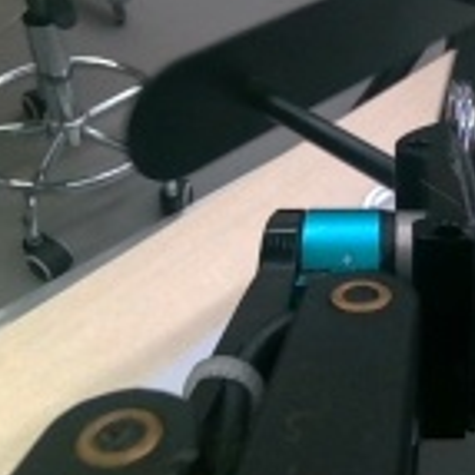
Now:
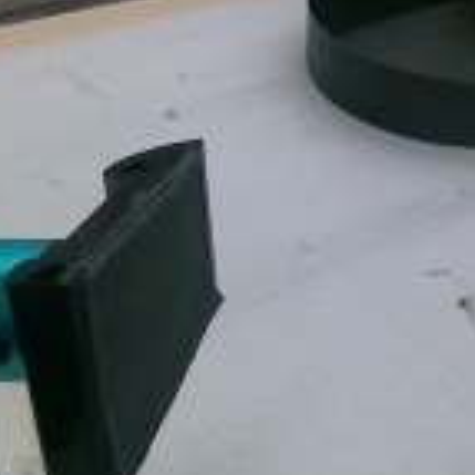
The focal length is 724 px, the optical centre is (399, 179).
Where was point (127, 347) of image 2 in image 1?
on the gripper
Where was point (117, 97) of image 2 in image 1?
out of view
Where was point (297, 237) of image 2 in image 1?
out of view
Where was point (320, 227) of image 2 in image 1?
out of view
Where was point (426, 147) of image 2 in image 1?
out of view
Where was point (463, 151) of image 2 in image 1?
out of view
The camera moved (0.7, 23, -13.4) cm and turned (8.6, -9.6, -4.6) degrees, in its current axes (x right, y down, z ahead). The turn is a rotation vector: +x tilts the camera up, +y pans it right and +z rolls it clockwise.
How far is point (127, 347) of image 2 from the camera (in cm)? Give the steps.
Match in image 1: it moves with the camera, so can't triangulate
Estimated depth ~ 7.7 cm
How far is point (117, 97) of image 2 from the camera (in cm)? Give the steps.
Match in image 1: out of view, so can't triangulate
Estimated depth ~ 31.3 cm
